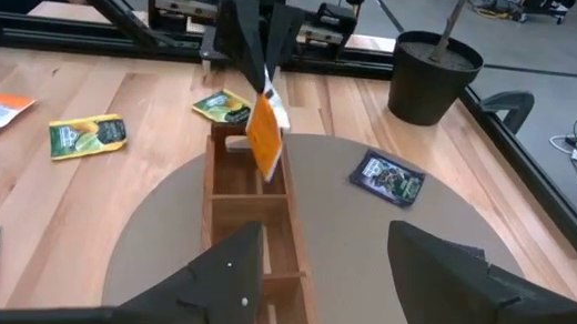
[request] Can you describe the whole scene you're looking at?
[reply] A black gripper is holding an orange and white packet above a narrow wooden box with compartments. Several other small, colourful packets lie around it on the table, and a black pot stands towards the back right. Two dark gripper fingers reach in from the bottom of the view.
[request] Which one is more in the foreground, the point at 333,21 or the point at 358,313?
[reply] The point at 358,313.
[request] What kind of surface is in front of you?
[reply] It is a light wooden tabletop with a round grey-beige area in the middle.
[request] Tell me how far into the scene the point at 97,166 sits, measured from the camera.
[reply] 0.376 m.
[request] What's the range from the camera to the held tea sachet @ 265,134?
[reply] 0.285 m.
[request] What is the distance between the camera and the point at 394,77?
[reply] 0.508 m.
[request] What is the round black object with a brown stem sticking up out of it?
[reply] A plant pot
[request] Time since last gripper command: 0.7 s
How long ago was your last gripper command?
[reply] 0.7 s
